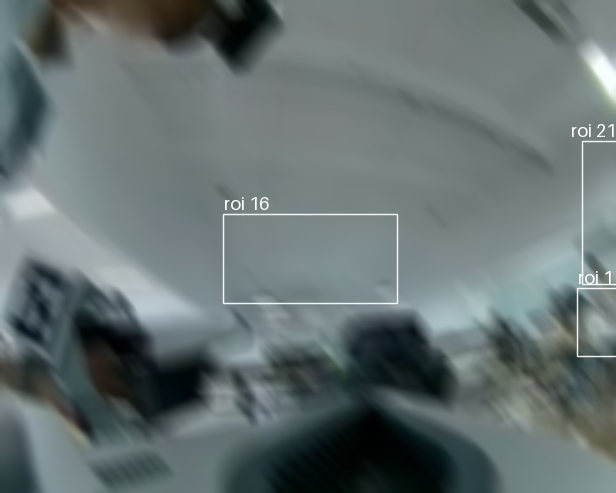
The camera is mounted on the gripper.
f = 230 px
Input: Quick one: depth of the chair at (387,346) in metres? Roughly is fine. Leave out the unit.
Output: 0.7
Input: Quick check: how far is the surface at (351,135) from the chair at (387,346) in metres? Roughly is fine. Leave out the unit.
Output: 2.5
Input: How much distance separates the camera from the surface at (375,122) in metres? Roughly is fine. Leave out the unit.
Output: 2.4
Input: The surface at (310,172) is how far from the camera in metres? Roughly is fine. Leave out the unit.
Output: 3.1
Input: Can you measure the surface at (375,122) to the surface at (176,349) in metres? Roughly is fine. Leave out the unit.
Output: 2.8
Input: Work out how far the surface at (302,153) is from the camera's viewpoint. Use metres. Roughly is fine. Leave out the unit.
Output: 2.8
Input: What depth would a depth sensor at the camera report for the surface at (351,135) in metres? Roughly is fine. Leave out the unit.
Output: 2.6
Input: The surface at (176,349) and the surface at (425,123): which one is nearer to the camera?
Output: surface at (176,349)
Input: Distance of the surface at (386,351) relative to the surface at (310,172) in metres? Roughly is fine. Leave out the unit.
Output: 2.7
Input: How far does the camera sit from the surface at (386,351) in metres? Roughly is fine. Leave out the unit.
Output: 0.7
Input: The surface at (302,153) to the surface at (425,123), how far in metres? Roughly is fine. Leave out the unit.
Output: 1.5
